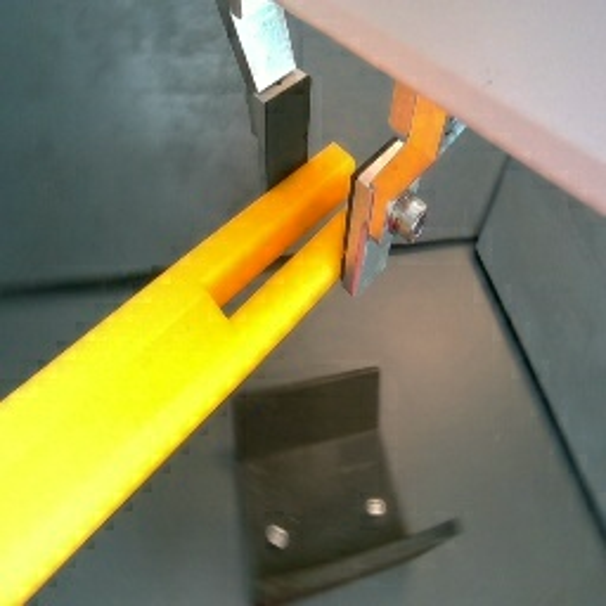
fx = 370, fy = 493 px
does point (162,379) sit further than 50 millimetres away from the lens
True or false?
True
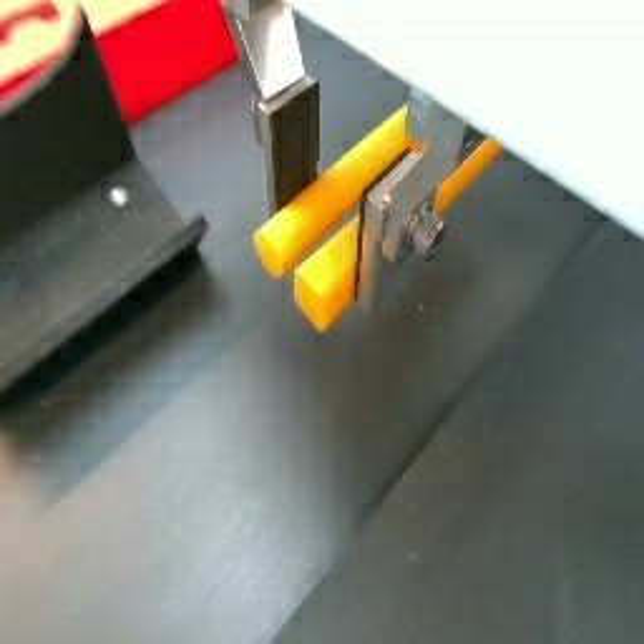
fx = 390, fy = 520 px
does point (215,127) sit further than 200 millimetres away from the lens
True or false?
True
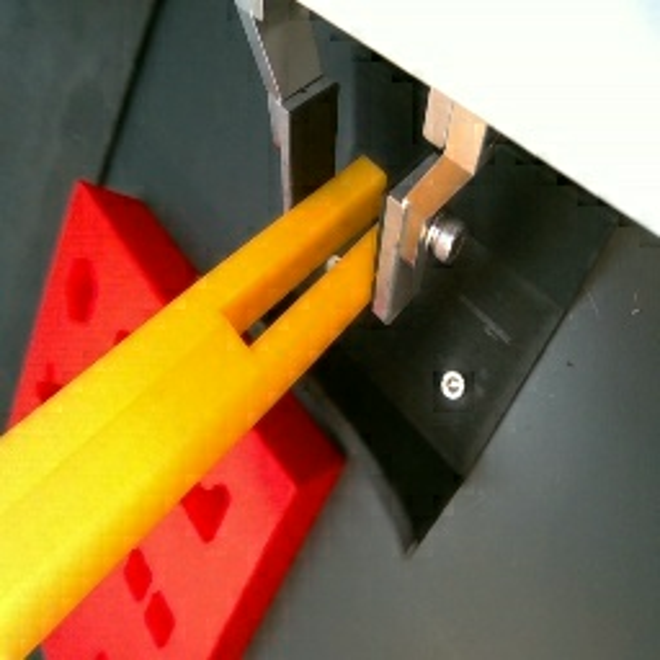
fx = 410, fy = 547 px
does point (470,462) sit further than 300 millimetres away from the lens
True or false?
False
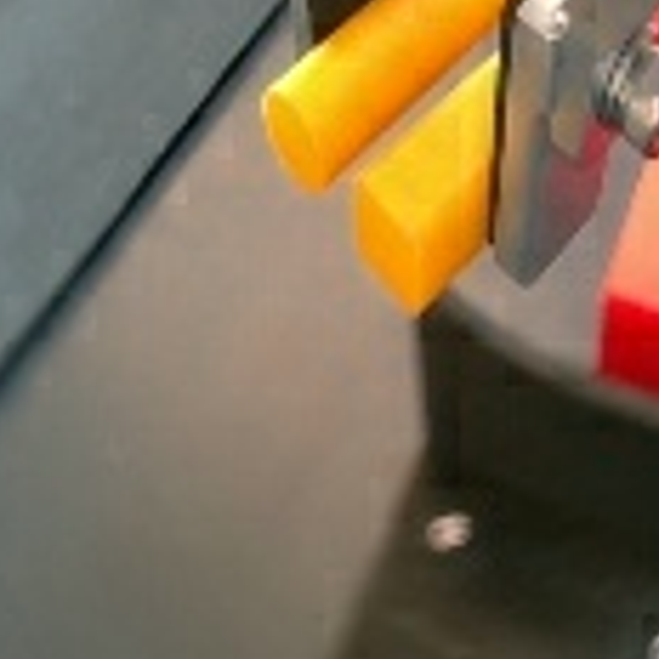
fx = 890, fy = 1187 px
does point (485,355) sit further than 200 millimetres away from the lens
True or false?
True
